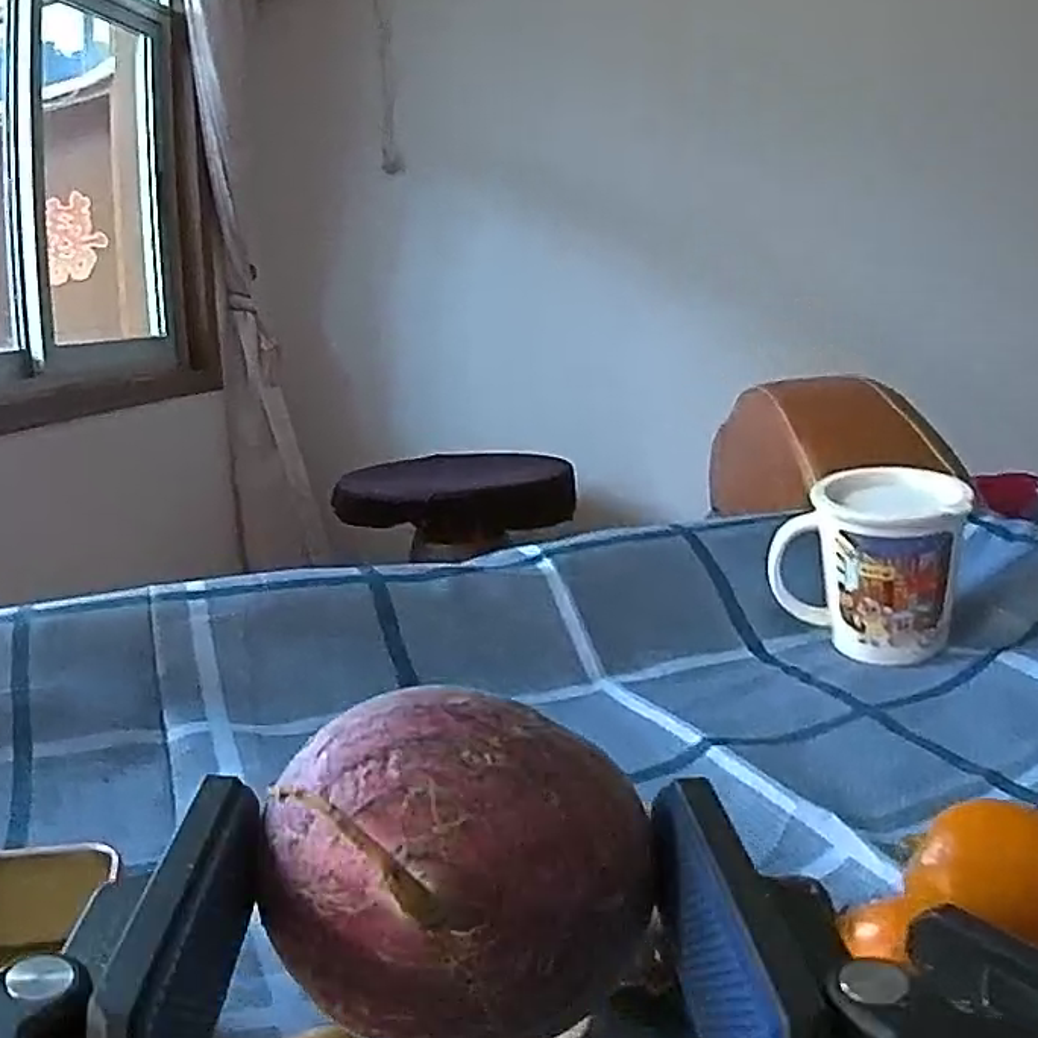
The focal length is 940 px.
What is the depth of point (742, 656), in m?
0.525
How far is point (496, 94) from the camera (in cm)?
245.7
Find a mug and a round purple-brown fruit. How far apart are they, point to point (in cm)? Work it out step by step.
Mug: pixel (890, 527), depth ≈ 46.5 cm
Round purple-brown fruit: pixel (451, 855), depth ≈ 9.4 cm
Gap in the image plane ≈ 24.3 cm
Depth gap = 46.5 − 9.4 = 37.1 cm
Distance = √(gap in the image plane² + depth gap²) = √(24.3² + 37.1²) = 44.3 cm
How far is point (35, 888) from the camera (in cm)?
27.2
